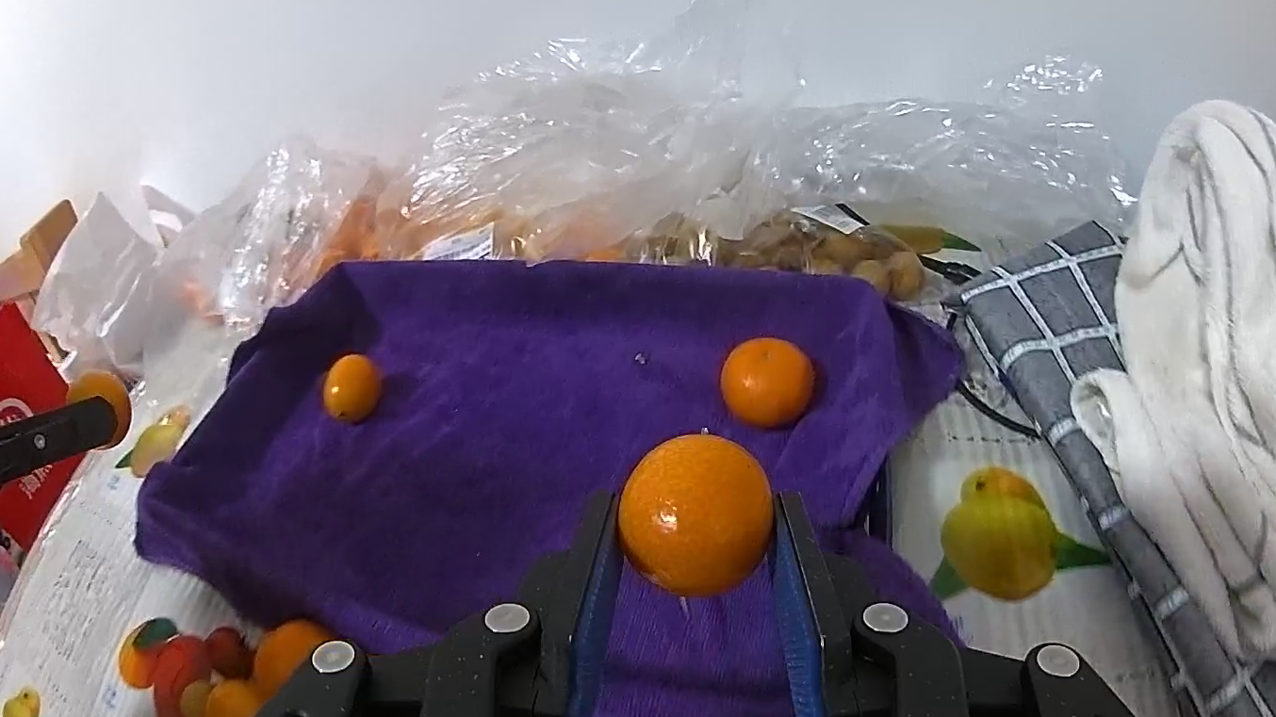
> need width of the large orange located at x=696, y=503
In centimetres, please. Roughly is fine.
3 cm
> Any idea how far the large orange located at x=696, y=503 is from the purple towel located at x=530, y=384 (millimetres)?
196 mm
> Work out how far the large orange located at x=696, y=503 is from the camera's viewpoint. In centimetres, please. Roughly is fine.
10 cm
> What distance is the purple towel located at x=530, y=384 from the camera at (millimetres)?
280 mm
